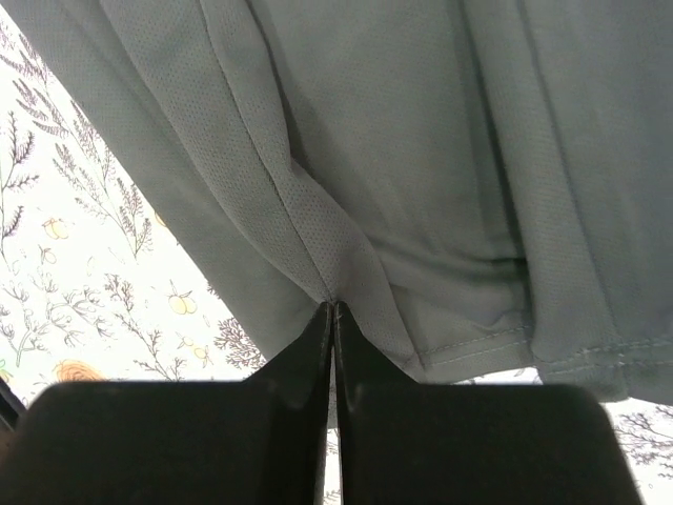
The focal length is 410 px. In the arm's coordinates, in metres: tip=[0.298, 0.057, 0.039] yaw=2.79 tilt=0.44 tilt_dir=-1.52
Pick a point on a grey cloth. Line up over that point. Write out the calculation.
Grey cloth: at (449, 167)
Going straight down, the gripper lands at: (336, 300)
Gap right in the image ≈ 0.036 m
Gap up in the image ≈ 0.048 m
Image right, in the arm's axes = (cos(yaw), sin(yaw)) = (cos(2.79), sin(2.79)) = (-0.939, 0.344)
Image up, in the arm's axes = (-sin(yaw), cos(yaw)) = (-0.344, -0.939)
Move = gap right * image right + gap up * image up = 0.036 * (-0.939, 0.344) + 0.048 * (-0.344, -0.939) = (-0.050, -0.033) m
New position = tip + move = (0.298, 0.057) + (-0.050, -0.033) = (0.248, 0.024) m
Length of the move = sqrt((-0.050)^2 + (-0.033)^2) = 0.060 m
Lined up before moving (within 0.02 m)? 0.060 >= 0.02, so no
